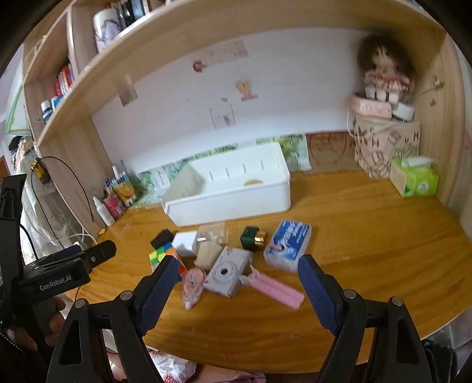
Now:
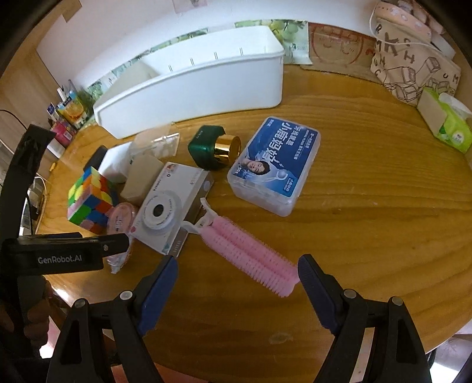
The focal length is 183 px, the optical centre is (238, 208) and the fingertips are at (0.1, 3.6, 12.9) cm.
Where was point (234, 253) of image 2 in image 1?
[268, 289]
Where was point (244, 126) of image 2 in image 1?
[269, 225]
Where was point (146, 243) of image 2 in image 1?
[216, 289]
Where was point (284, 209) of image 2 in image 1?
[293, 268]
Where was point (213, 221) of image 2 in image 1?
[257, 275]
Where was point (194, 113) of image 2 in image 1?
[236, 216]
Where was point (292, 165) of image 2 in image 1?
[295, 245]
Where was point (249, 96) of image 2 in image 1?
[271, 206]
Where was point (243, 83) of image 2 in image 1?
[267, 199]
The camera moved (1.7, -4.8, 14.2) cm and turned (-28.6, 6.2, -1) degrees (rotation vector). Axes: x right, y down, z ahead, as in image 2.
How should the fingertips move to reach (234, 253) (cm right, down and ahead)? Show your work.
Same point in image 1: (268, 289)
Lens distortion: too large to triangulate
Depth by eye: about 13.2 cm
Right of the camera = (x - centre x) * depth / focal length = (234 - 238) * 13.2 / 183 = -0.3 cm
Down from the camera = (y - centre y) * depth / focal length = (253 - 208) * 13.2 / 183 = 3.2 cm
From the fingertips = (right, down, depth) - fingertips = (-0.3, 3.2, 13.2) - (0.1, 3.6, 12.9) = (-0.4, -0.4, 0.3) cm
Between the fingers? yes
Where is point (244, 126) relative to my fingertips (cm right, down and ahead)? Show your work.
Same point in image 1: (269, 225)
Lens distortion: small
With the camera's turn undone = (269, 225) rotated by (28.6, -6.2, 1) degrees = (251, 130)
Shift in x = 251 - 244 = 7 px, too small to triangulate
Depth by eye: about 21.5 cm
Right of the camera: about 0.7 cm
Down from the camera: about -10.4 cm
From the fingertips = (right, down, depth) - fingertips = (0.7, -10.4, 21.5) - (0.1, 3.6, 12.9) = (0.6, -14.0, 8.6) cm
Between the fingers? no
